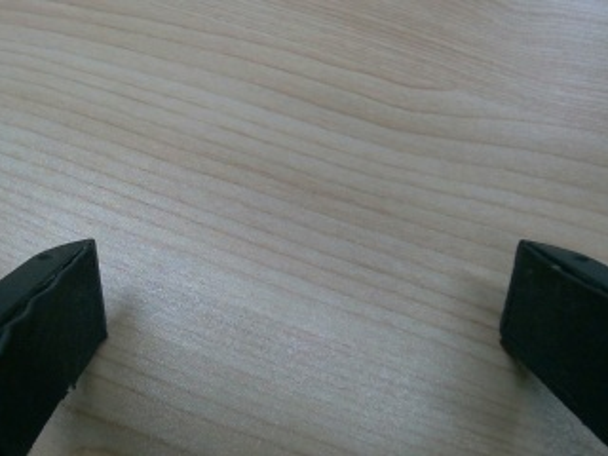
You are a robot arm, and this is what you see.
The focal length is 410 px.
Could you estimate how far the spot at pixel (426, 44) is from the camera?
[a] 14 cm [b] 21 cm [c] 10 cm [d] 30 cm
a
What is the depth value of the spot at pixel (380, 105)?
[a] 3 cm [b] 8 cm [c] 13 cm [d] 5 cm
c
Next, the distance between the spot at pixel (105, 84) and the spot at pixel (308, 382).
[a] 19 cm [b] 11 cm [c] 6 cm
b
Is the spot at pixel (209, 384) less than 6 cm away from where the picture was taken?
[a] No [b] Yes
a
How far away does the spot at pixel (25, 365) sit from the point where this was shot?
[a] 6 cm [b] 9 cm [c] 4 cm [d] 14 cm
a
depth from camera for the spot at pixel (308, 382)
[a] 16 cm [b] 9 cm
b
